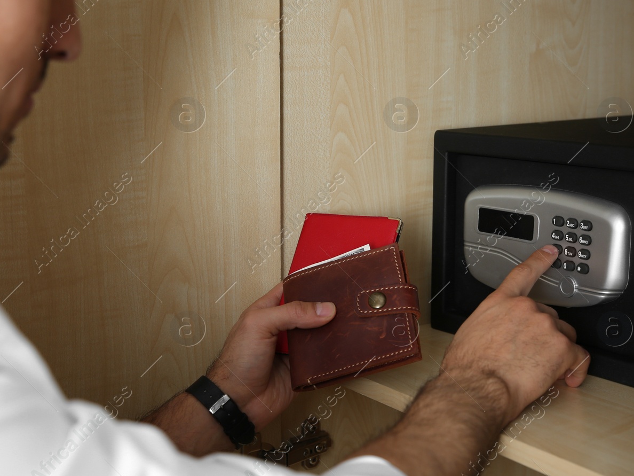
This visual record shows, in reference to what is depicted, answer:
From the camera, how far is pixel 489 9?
3.03ft

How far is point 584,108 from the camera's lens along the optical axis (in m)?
1.07

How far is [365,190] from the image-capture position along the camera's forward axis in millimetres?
864

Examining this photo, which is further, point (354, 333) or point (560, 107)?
point (560, 107)

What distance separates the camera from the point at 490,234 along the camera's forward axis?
810mm

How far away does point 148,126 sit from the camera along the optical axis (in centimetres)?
71

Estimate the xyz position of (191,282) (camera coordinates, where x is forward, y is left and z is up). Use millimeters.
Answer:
(769, 144, -51)

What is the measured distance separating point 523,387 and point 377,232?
0.22 metres

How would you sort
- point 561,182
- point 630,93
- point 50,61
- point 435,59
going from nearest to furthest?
point 50,61 < point 561,182 < point 435,59 < point 630,93

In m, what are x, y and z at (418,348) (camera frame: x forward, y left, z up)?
(0.67, -0.10, -0.11)

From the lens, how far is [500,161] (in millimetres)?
800

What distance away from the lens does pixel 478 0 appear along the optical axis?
91 cm

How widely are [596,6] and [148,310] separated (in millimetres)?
818

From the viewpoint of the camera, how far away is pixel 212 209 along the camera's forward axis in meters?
0.77

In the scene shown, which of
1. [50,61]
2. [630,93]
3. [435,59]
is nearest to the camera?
[50,61]

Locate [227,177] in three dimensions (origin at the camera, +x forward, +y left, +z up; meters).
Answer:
(0.77, 0.10, 0.07)

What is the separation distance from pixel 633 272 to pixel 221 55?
1.62ft

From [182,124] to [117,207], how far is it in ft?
0.38

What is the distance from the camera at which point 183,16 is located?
2.34 ft

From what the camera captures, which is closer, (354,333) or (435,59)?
(354,333)

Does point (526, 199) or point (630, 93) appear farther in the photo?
point (630, 93)

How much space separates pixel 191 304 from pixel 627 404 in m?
0.47

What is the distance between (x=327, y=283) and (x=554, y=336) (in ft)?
0.75
